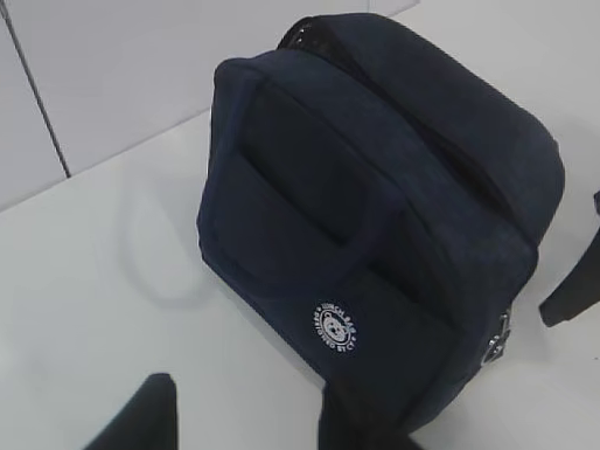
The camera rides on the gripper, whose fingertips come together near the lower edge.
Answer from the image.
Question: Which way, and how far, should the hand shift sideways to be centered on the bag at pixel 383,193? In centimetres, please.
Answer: Right: 7.1 centimetres

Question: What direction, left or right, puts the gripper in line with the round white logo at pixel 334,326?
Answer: Right

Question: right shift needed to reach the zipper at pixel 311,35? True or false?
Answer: True

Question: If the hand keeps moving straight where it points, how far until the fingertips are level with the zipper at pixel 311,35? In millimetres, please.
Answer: 299 millimetres

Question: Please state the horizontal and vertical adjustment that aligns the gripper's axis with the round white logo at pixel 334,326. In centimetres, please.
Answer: Right: 5.9 centimetres, then down: 9.6 centimetres

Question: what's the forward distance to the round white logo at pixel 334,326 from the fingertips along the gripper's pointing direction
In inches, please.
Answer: 9.1 inches

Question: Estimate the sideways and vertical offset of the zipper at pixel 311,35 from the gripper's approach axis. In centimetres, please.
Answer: Right: 4.3 centimetres, then up: 7.8 centimetres

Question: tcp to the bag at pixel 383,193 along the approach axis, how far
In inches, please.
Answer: 7.4 inches

